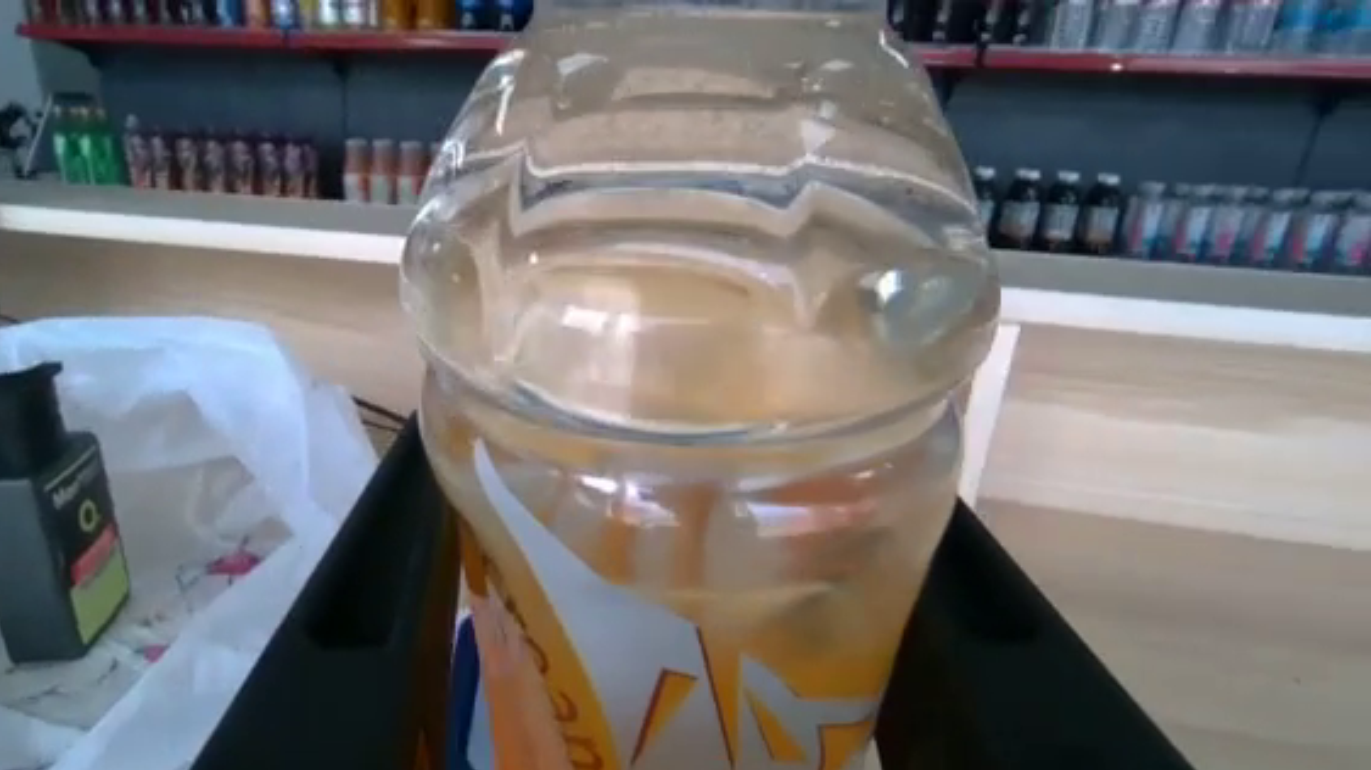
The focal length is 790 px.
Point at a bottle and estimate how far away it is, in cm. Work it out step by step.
Location: (37, 503)
Edge pixels: (4, 373), (74, 656)
Apparent size = √((74 − 4)² + (656 − 373)²) = 292 px
Real size ≈ 13.7 cm
Depth = focal length × real size / apparent size = 790 × 13.7 / 292 = 37.1 cm
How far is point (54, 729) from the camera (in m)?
0.33
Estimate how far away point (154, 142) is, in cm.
184.0
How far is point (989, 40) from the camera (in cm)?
156.7
